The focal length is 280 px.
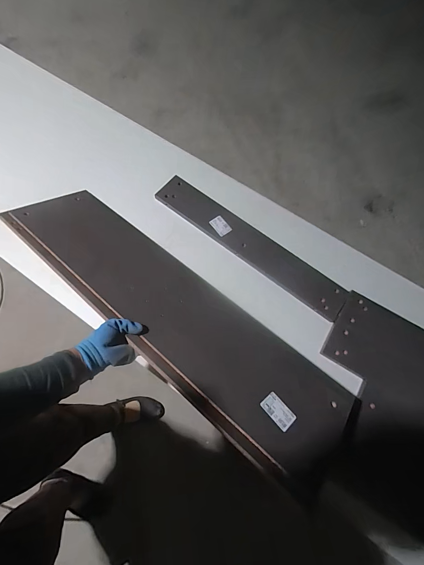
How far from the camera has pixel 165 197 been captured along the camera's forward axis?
84.4cm

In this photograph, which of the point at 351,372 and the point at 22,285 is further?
the point at 22,285

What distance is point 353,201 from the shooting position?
1.560 meters

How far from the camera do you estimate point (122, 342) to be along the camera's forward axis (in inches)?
21.06

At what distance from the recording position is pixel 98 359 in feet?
1.618

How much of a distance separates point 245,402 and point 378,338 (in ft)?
1.244

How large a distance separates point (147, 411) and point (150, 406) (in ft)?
0.076

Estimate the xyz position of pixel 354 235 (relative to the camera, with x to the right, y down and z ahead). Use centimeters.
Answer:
(81.1, -26.6, 157.6)

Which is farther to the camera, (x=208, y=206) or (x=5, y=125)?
(x=5, y=125)

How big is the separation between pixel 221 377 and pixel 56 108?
1.188 meters

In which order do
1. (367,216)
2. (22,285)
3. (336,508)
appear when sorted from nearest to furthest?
(336,508)
(22,285)
(367,216)

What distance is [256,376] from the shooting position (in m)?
0.709

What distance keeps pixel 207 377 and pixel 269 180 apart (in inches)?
50.18

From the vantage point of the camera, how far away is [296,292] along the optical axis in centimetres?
76.6

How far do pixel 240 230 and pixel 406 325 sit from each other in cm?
50.4

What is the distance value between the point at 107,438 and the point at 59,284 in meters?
0.743

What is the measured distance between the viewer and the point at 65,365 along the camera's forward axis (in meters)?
0.437

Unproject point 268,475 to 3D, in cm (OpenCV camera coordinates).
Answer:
(9.2, 31.1, 44.7)

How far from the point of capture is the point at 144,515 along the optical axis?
106.0 cm

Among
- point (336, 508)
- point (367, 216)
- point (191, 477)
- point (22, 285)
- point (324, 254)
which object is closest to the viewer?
point (336, 508)

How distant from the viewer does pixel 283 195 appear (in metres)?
1.606

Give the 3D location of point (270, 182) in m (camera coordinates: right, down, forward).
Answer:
(0.344, -0.583, 1.615)

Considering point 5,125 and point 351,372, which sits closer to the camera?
point 351,372
